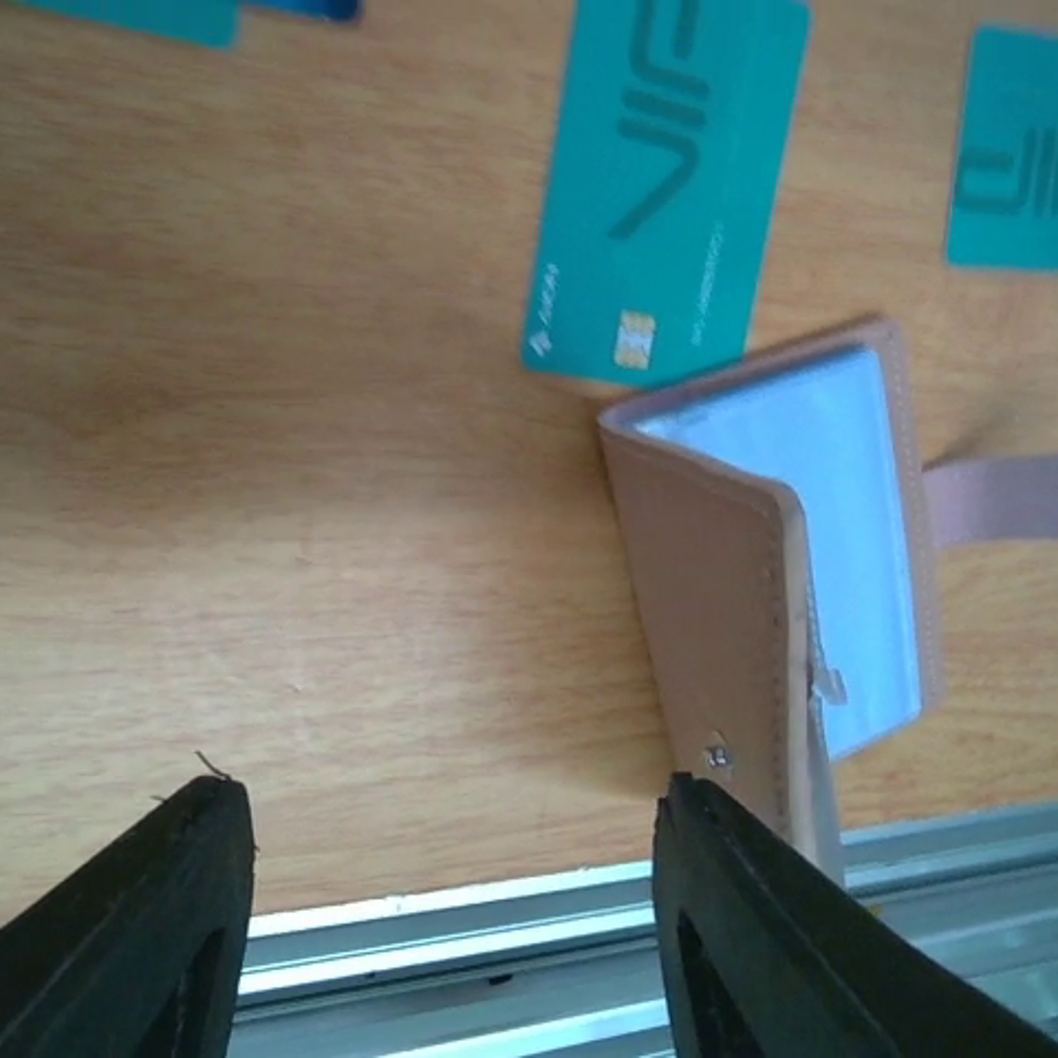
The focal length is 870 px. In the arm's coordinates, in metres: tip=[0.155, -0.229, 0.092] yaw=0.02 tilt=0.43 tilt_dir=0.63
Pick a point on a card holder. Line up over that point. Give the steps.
Card holder: pixel (785, 516)
Where the gripper would land: (305, 606)
Offset right in the picture ≈ 0.056 m
Offset up in the picture ≈ 0.028 m
Picture right, in the arm's axes = (cos(yaw), sin(yaw)) = (cos(0.02), sin(0.02)) = (1.000, 0.020)
Picture up, in the arm's axes = (-sin(yaw), cos(yaw)) = (-0.020, 1.000)
Move = offset right * picture right + offset up * picture up = 0.056 * (1.000, 0.020) + 0.028 * (-0.020, 1.000) = (0.055, 0.029) m
Target = tip + move = (0.155, -0.229) + (0.055, 0.029) = (0.210, -0.200) m
Length of the move = sqrt(0.055^2 + 0.029^2) = 0.062 m
Lined up already (within 0.02 m)? 0.062 >= 0.02, so no
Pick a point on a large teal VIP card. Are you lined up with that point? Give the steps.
Large teal VIP card: pixel (682, 87)
Where the gripper would land: (305, 606)
Offset right in the picture ≈ 0.080 m
Offset up in the picture ≈ 0.104 m
Picture right, in the arm's axes = (cos(yaw), sin(yaw)) = (cos(0.02), sin(0.02)) = (1.000, 0.020)
Picture up, in the arm's axes = (-sin(yaw), cos(yaw)) = (-0.020, 1.000)
Move = offset right * picture right + offset up * picture up = 0.080 * (1.000, 0.020) + 0.104 * (-0.020, 1.000) = (0.078, 0.106) m
Target = tip + move = (0.155, -0.229) + (0.078, 0.106) = (0.233, -0.123) m
Length of the move = sqrt(0.078^2 + 0.106^2) = 0.132 m
Lined up (within 0.02 m)? 0.132 >= 0.02, so no
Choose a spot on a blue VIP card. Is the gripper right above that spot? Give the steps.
Blue VIP card: pixel (1019, 210)
Where the gripper would land: (305, 606)
Offset right in the picture ≈ 0.177 m
Offset up in the picture ≈ 0.084 m
Picture right, in the arm's axes = (cos(yaw), sin(yaw)) = (cos(0.02), sin(0.02)) = (1.000, 0.020)
Picture up, in the arm's axes = (-sin(yaw), cos(yaw)) = (-0.020, 1.000)
Move = offset right * picture right + offset up * picture up = 0.177 * (1.000, 0.020) + 0.084 * (-0.020, 1.000) = (0.175, 0.088) m
Target = tip + move = (0.155, -0.229) + (0.175, 0.088) = (0.330, -0.141) m
Length of the move = sqrt(0.175^2 + 0.088^2) = 0.196 m
Lined up (within 0.02 m)? 0.196 >= 0.02, so no
